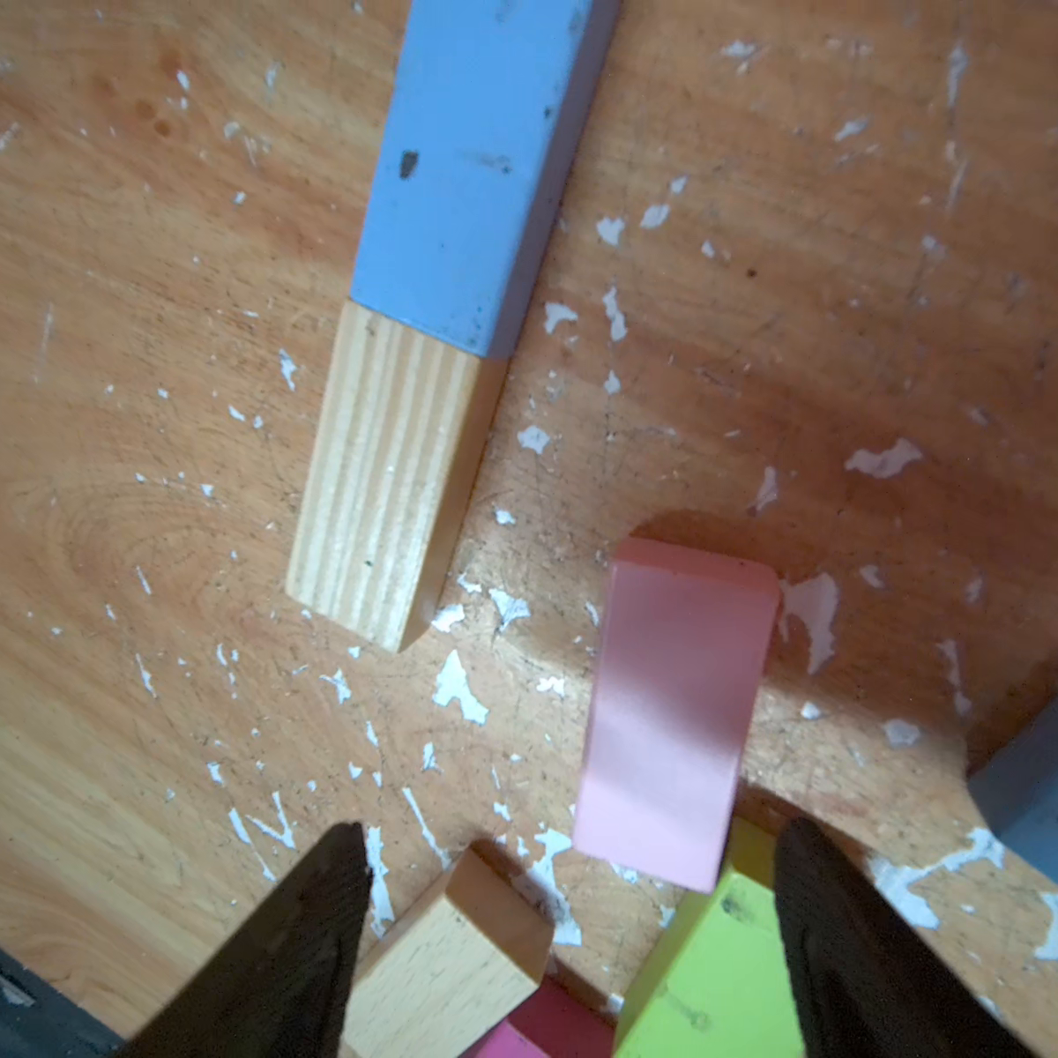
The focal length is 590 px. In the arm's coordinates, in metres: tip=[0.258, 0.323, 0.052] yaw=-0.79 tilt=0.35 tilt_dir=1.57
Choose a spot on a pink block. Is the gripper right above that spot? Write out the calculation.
Pink block: pixel (689, 604)
Going straight down, the gripper lands at: (607, 771)
Offset right in the picture ~ 0.015 m
Offset up in the picture ~ 0.033 m
Picture right, in the arm's axes = (cos(yaw), sin(yaw)) = (cos(-0.79), sin(-0.79)) = (0.704, -0.710)
Picture up, in the arm's axes = (-sin(yaw), cos(yaw)) = (0.710, 0.704)
Move = offset right * picture right + offset up * picture up = 0.015 * (0.704, -0.710) + 0.033 * (0.710, 0.704) = (0.034, 0.013) m
New position = tip + move = (0.258, 0.323) + (0.034, 0.013) = (0.292, 0.336) m
Length of the move = sqrt(0.034**2 + 0.013**2) = 0.036 m
Lined up (within 0.02 m)? 0.036 >= 0.02, so no
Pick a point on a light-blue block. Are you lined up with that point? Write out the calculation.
Light-blue block: pixel (501, 63)
Going straight down, the gripper lands at: (607, 771)
Offset right in the picture ~ -0.018 m
Offset up in the picture ~ 0.115 m
Picture right, in the arm's axes = (cos(yaw), sin(yaw)) = (cos(-0.79), sin(-0.79)) = (0.704, -0.710)
Picture up, in the arm's axes = (-sin(yaw), cos(yaw)) = (0.710, 0.704)
Move = offset right * picture right + offset up * picture up = -0.018 * (0.704, -0.710) + 0.115 * (0.710, 0.704) = (0.069, 0.094) m
New position = tip + move = (0.258, 0.323) + (0.069, 0.094) = (0.327, 0.417) m
Length of the move = sqrt(0.069**2 + 0.094**2) = 0.117 m
Lined up (within 0.02 m)? 0.117 >= 0.02, so no
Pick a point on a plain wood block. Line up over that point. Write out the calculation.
Plain wood block: pixel (413, 394)
Going straight down, the gripper lands at: (607, 771)
Offset right in the picture ~ -0.038 m
Offset up in the picture ~ 0.067 m
Picture right, in the arm's axes = (cos(yaw), sin(yaw)) = (cos(-0.79), sin(-0.79)) = (0.704, -0.710)
Picture up, in the arm's axes = (-sin(yaw), cos(yaw)) = (0.710, 0.704)
Move = offset right * picture right + offset up * picture up = -0.038 * (0.704, -0.710) + 0.067 * (0.710, 0.704) = (0.021, 0.074) m
New position = tip + move = (0.258, 0.323) + (0.021, 0.074) = (0.279, 0.397) m
Length of the move = sqrt(0.021**2 + 0.074**2) = 0.077 m
Lined up to begin with (within 0.02 m)? 0.077 >= 0.02, so no
